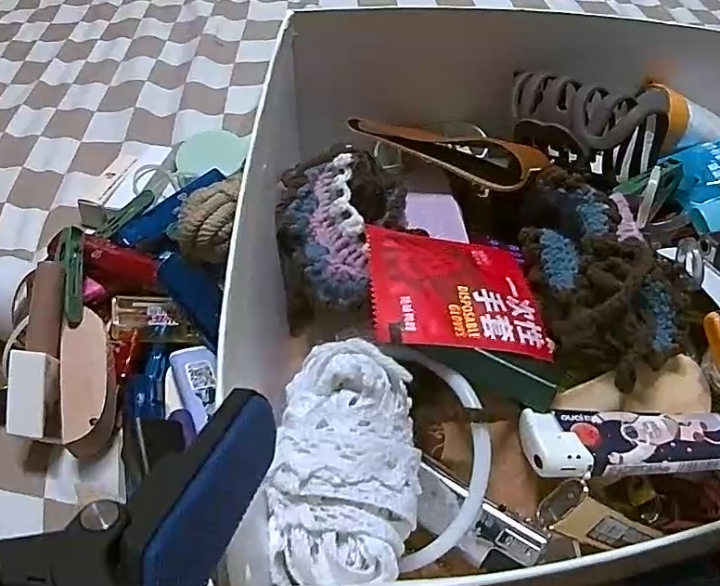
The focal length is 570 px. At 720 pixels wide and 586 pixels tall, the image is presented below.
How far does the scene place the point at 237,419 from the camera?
0.348 ft

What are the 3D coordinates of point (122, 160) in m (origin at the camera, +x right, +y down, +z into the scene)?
(-0.163, -0.083, 0.354)

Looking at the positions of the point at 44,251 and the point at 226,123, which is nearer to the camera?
the point at 44,251

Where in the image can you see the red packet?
(456, 295)

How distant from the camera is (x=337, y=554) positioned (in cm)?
14.7

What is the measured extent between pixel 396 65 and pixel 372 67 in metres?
0.013

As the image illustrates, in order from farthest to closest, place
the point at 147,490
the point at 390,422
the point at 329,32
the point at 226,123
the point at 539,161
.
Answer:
the point at 226,123 > the point at 329,32 > the point at 539,161 > the point at 390,422 > the point at 147,490

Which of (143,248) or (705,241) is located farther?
(143,248)

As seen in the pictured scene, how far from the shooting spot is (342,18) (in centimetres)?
27.0

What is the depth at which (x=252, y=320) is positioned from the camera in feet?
0.609

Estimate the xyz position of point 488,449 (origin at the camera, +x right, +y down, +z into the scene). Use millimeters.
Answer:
(39, 50, 174)

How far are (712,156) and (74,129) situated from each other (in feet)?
1.462

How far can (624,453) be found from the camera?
0.542 ft

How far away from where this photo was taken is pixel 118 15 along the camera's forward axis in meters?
0.515

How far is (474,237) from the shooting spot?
258 millimetres

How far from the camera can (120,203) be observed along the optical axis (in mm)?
322

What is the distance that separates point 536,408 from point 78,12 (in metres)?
0.606

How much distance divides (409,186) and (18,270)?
0.208 meters
